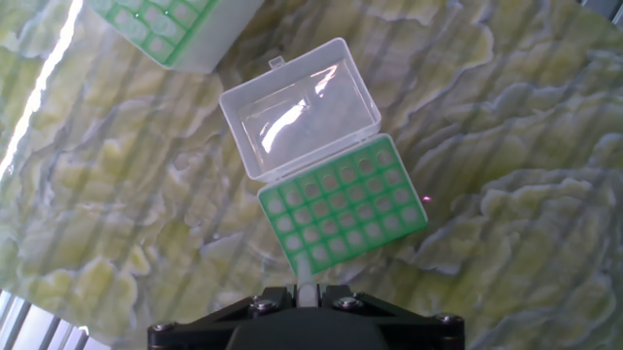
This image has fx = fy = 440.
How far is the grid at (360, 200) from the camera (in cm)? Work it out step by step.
Actual span ≈ 12.1 cm
Edges: (278, 238), (409, 179)
Span in the image = sqrt((409 - 278)^2 + (238 - 179)^2) = 144 px
Depth = focal length * actual span / span in the image = 440 * 12.1 / 144 = 37.0 cm
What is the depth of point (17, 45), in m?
0.49
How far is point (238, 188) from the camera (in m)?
0.51
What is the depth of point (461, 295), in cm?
51.5
